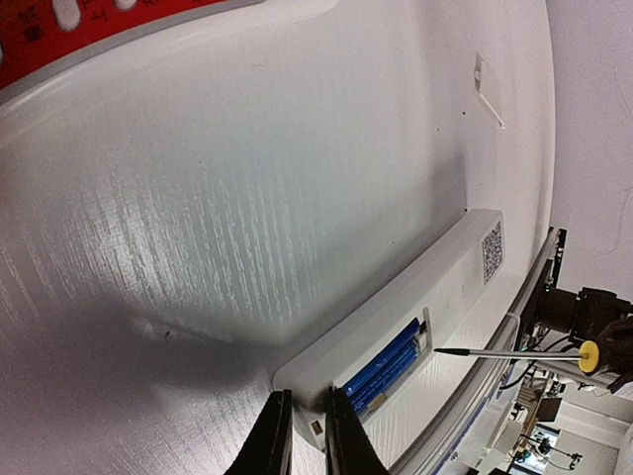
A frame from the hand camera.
Q1. What's the as-the-crow-flies distance from the point at (483, 93) to the point at (394, 375)? (Unit: mm) Number only.
A1. 172

Q2. What's the as-the-crow-flies distance from the point at (119, 394) to the point at (225, 374)? (Unit: mm) Number only.
A2. 31

Q3. What's the as-the-crow-flies distance from the point at (306, 300) to the point at (537, 241)? (Unit: mm) Number only.
A3. 457

